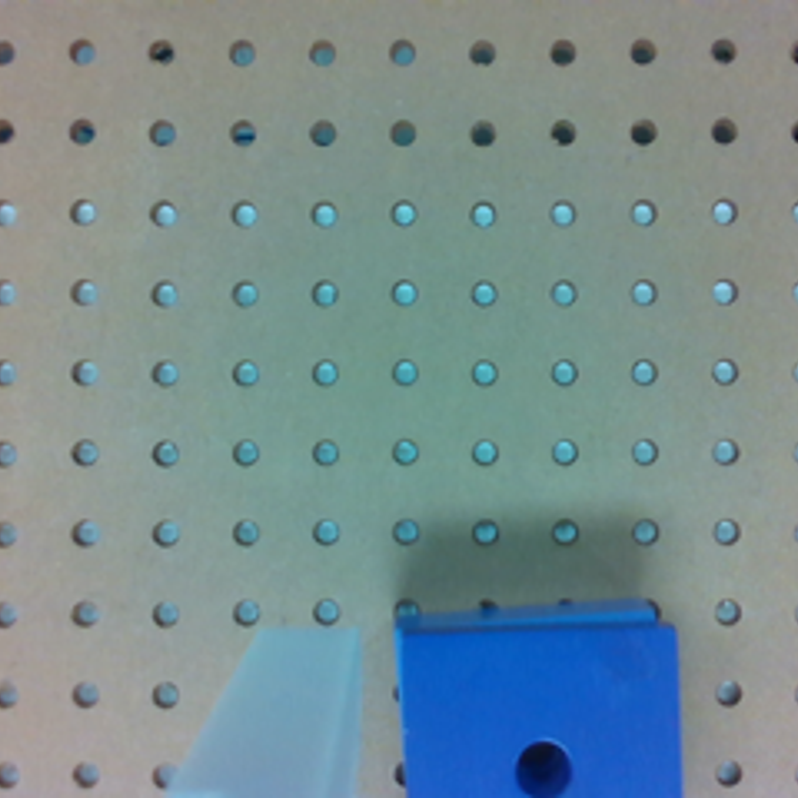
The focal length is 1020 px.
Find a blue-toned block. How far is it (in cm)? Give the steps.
Position in the image: (540, 699)
Edge pixels: (400, 698), (679, 698)
Apparent size = 679 - 400 = 279 px
Real size ≈ 8.0 cm
Depth = focal length · real size / apparent size = 1020 · 8.0 / 279 = 29.2 cm
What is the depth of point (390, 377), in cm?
32.6
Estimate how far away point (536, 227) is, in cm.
32.6
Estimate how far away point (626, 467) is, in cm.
32.6
